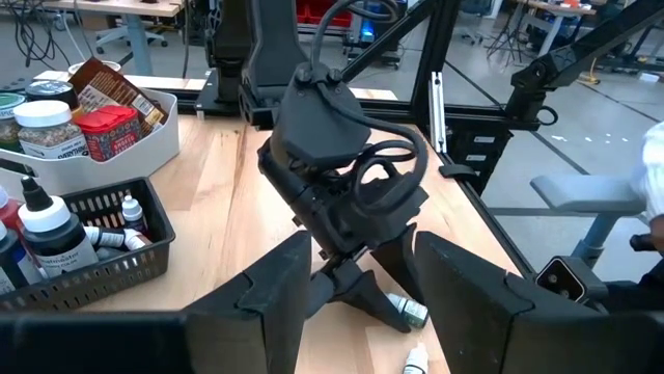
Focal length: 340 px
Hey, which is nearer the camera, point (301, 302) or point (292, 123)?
Point (301, 302)
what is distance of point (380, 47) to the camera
About 588 millimetres
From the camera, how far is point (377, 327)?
About 310 millimetres
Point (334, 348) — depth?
About 289 millimetres
